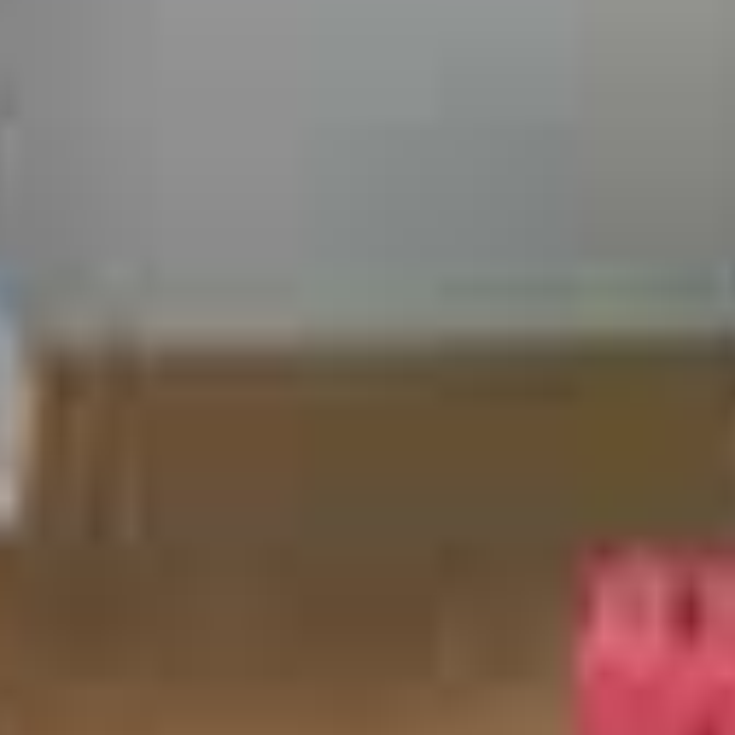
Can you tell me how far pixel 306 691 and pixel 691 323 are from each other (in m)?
0.224

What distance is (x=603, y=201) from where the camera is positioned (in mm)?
477

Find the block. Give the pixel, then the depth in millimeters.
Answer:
(708,726), 223 millimeters

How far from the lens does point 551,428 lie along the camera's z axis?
0.408 m

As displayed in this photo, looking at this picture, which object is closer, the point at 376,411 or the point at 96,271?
the point at 376,411

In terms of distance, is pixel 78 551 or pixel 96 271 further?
pixel 96 271

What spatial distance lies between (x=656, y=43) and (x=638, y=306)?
6.9 centimetres

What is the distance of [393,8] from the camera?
1.532 ft

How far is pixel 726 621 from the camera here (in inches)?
9.13

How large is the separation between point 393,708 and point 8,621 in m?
0.079

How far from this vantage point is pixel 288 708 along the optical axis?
289 millimetres

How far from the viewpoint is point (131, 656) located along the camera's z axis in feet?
1.019

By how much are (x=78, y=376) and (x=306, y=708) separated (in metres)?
0.190

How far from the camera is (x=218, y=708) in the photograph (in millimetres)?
291

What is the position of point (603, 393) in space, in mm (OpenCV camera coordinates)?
(55, 6, 429)

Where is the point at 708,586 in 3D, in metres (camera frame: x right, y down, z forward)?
(0.045, 0.029, 0.242)

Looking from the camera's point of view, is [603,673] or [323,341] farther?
[323,341]

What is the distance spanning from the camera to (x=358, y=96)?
0.474 metres
